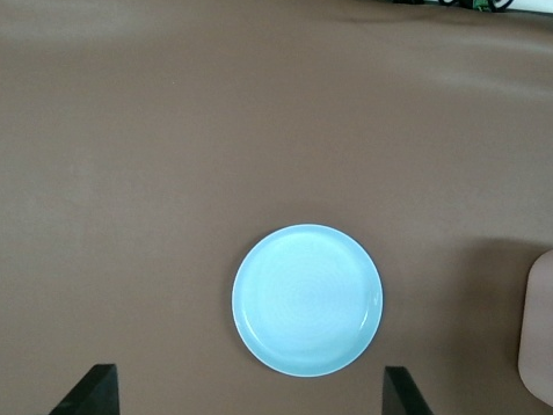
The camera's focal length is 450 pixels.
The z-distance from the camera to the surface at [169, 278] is 55.5 cm.
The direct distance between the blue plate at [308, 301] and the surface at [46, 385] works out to 33.3 cm.
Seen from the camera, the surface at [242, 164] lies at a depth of 57.5 cm.
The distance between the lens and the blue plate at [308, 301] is 56.0 cm.
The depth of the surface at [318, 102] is 59.0 cm.
